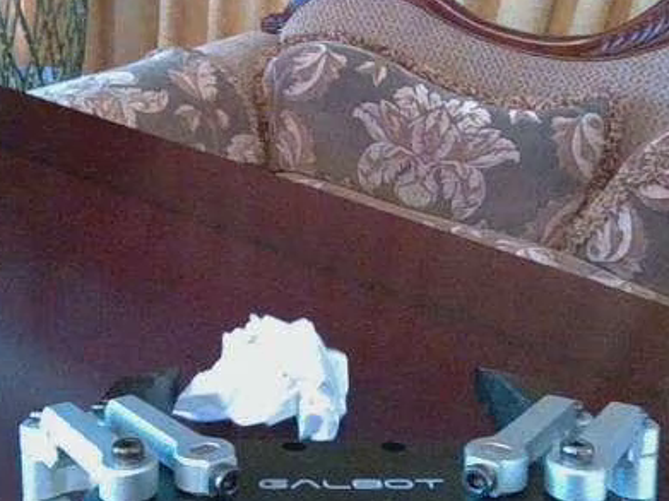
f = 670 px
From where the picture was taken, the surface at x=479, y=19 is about 1.5 meters away.
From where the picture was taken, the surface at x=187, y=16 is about 2.3 meters away.
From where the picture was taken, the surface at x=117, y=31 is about 2.5 meters away.
